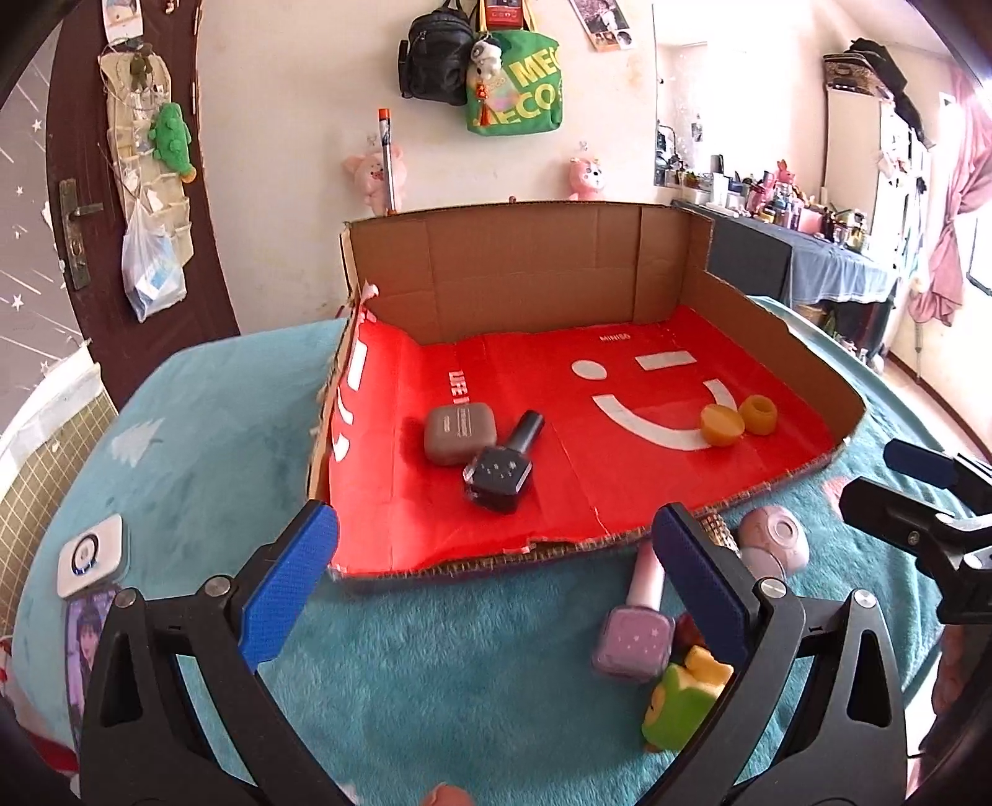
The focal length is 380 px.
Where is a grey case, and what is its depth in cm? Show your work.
Position in the image: (458, 431)
Edges: (423, 439), (496, 430)
Span in pixels = sqrt((496 - 423)^2 + (439 - 430)^2) = 74 px
True span: about 4.8 cm
Depth = focal length * true span / span in pixels = 380 * 4.8 / 74 = 24.6 cm
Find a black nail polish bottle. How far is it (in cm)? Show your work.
Position in the image: (503, 469)
Edges: (485, 448), (531, 469)
Span in pixels = sqrt((531 - 485)^2 + (469 - 448)^2) = 51 px
True span: about 3.1 cm
Depth = focal length * true span / span in pixels = 380 * 3.1 / 51 = 23.1 cm
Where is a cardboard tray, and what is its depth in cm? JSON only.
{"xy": [744, 322], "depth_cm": 30.2}
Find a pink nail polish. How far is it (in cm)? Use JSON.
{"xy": [635, 623], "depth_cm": 14.4}
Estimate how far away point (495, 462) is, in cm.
22.4
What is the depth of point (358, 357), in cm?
28.8
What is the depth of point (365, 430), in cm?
24.2
